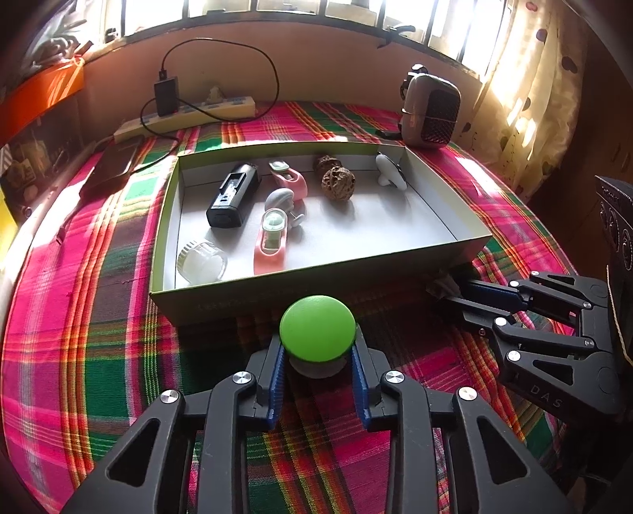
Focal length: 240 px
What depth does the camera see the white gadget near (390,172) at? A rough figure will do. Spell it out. nine inches
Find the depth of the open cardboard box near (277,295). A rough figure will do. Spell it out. five inches
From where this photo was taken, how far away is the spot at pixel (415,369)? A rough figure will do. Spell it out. five inches
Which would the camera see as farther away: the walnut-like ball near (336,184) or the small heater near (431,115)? the small heater
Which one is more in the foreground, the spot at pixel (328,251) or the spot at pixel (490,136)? the spot at pixel (328,251)
